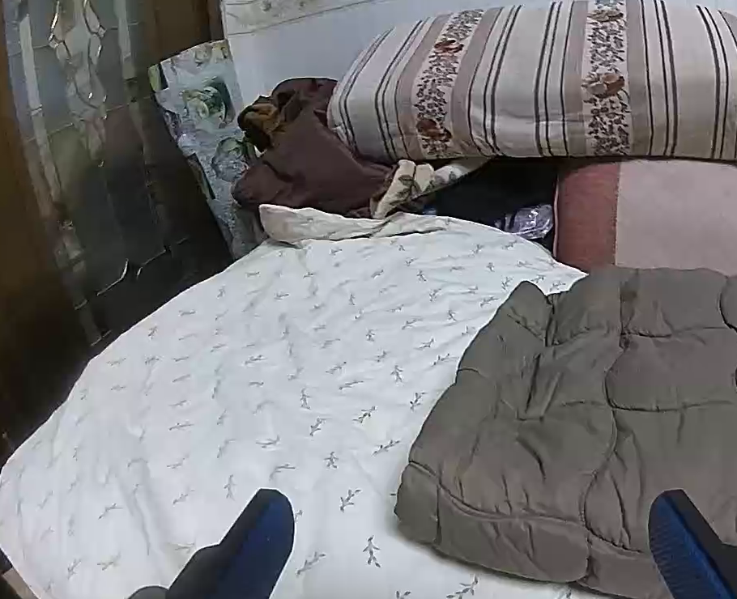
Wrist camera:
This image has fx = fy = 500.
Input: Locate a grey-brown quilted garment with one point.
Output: (720, 441)
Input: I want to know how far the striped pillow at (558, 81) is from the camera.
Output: ~66.9 centimetres.
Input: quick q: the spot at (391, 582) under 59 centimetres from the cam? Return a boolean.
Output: True
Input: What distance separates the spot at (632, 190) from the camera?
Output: ~66.6 centimetres.
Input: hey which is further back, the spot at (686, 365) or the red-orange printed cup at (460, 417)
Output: Not found.
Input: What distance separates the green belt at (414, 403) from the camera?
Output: Not in the image.
